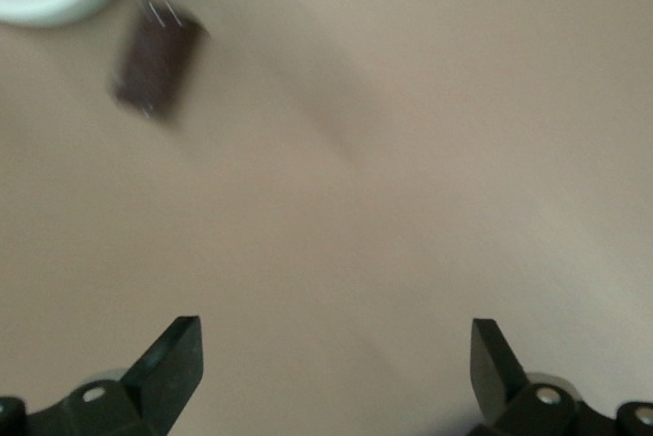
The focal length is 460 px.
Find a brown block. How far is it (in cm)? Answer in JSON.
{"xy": [155, 71], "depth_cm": 25.5}
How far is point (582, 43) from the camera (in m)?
0.26
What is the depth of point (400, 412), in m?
0.30
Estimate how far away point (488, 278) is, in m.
0.29
